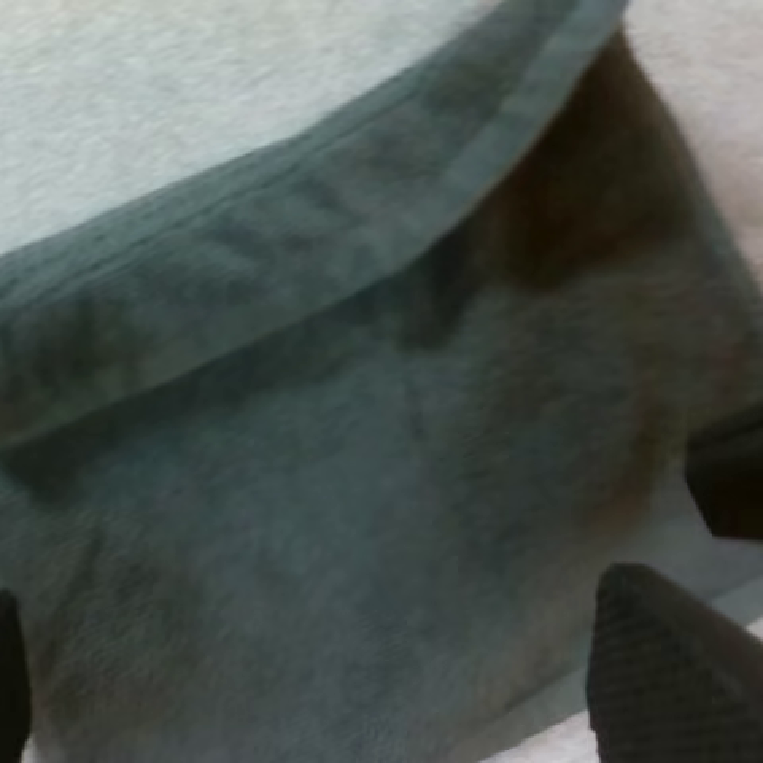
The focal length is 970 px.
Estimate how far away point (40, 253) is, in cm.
30.9
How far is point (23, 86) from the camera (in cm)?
32.2
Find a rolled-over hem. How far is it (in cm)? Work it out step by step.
Pixel: (224, 271)
Edges: (253, 153), (326, 305)
Size in pixels = √((326 − 253)² + (305 − 153)²) = 169 px
Physical size ≈ 5.9 cm
Depth = focal length × physical size / size in pixels = 970 × 5.9 / 169 = 33.9 cm
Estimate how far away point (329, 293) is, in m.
0.331
